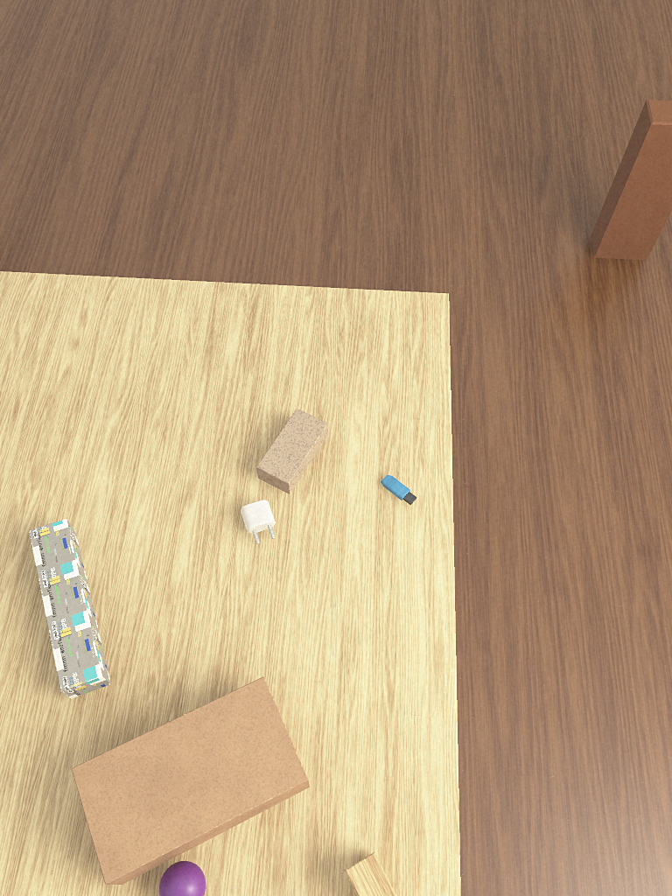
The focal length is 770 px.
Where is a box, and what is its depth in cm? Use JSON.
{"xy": [68, 610], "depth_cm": 84.4}
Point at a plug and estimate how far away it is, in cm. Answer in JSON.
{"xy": [398, 489], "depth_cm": 95.4}
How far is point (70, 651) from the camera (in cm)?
82.2
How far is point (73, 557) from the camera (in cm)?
87.3
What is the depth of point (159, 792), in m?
0.729
